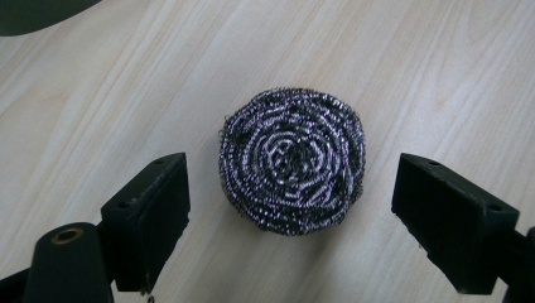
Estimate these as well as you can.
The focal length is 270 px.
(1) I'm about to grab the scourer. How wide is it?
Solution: 2.1 inches
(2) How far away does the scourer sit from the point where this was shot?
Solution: 3.8 inches
